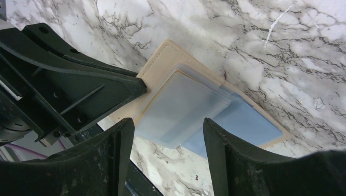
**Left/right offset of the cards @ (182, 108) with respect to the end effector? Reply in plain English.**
I need to move sideways to line up with the cards @ (182, 108), and the move is 1.2 cm to the right.

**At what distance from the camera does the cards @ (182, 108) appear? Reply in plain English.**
In camera coordinates, the cards @ (182, 108) has a depth of 15.5 cm.

